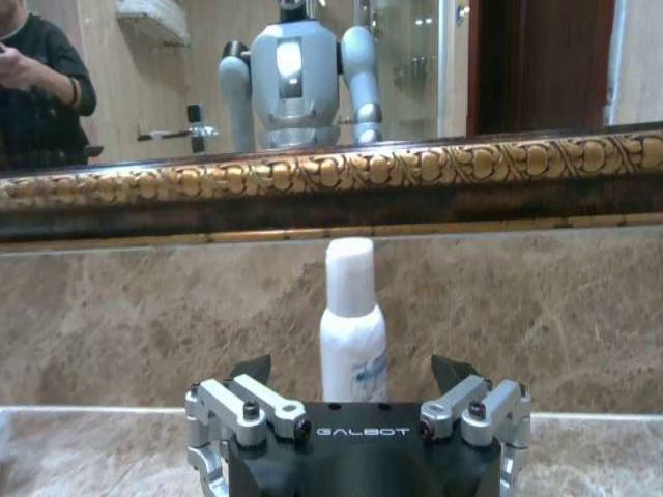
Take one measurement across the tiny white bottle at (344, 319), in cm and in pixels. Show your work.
True size ≈ 3.5 cm
Edge pixels: (320, 319), (383, 319)
Apparent size = 383 − 320 = 63 px
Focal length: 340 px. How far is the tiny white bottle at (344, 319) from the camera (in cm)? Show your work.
Distance = focal length × true size ÷ apparent size = 340 × 3.5 ÷ 63 = 18.9 cm
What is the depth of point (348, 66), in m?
1.077
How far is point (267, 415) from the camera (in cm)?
13.1
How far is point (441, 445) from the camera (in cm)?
12.0
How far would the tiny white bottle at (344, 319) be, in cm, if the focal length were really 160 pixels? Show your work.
Distance = focal length × true size ÷ apparent size = 160 × 3.5 ÷ 63 = 8.9 cm
